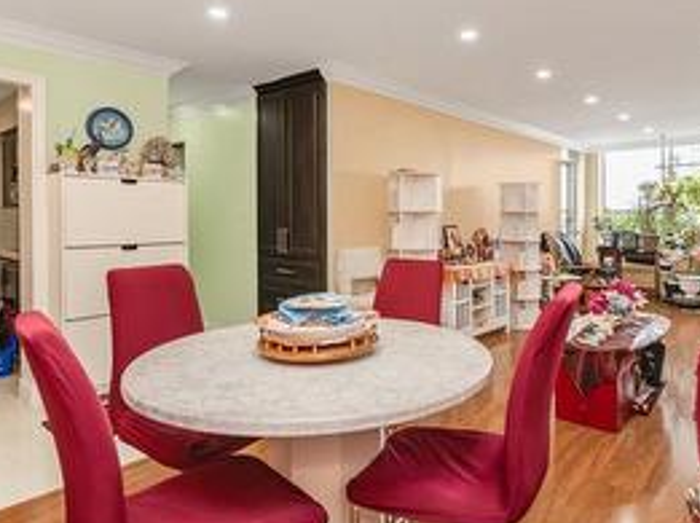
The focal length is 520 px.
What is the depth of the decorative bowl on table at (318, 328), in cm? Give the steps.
Edges: (257, 331), (377, 325)
Real size ~ 39.2 cm
Size in pixels = sqrt((377 - 257)**2 + (331 - 325)**2) = 120 px
Depth = focal length * real size / size in pixels = 520 * 39.2 / 120 = 169.9 cm
